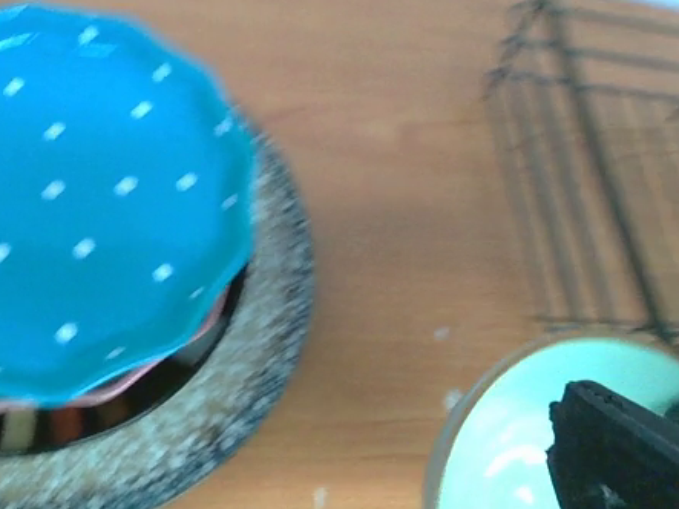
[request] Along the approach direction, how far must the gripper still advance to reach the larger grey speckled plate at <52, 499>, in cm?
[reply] About 10.6 cm.
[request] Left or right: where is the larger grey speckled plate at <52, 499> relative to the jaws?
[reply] Left.
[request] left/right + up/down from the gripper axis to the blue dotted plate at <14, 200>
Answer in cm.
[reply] Left: 11.4 cm, then down: 4.2 cm.
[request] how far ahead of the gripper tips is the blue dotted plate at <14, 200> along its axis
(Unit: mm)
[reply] About 174 mm.
